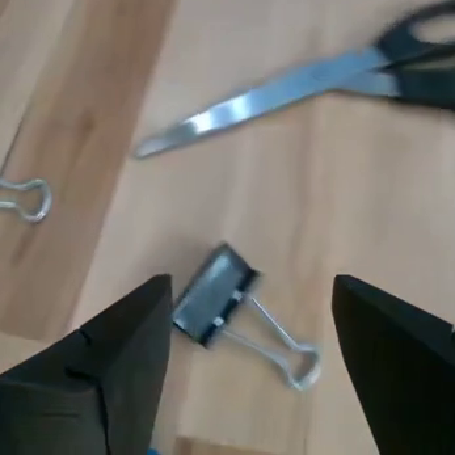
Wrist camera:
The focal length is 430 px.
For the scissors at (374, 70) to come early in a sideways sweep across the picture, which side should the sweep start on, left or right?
right
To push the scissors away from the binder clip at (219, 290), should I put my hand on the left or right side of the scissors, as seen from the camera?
left
